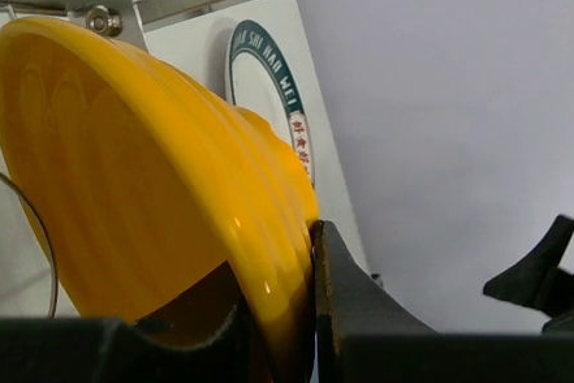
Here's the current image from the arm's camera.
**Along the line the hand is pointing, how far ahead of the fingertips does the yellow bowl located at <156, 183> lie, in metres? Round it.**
It's 0.02 metres.

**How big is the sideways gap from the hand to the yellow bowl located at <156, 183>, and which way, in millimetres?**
Should be 48 millimetres left.

